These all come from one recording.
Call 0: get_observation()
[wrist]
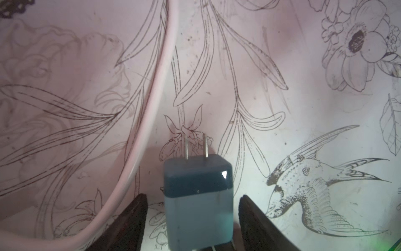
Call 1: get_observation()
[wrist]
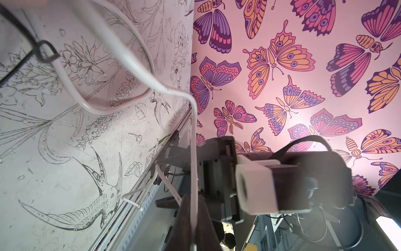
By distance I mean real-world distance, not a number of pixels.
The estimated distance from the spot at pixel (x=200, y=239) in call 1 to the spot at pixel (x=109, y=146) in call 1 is 8.7 inches.
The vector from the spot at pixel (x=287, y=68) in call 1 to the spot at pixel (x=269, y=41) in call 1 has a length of 4.6 inches.
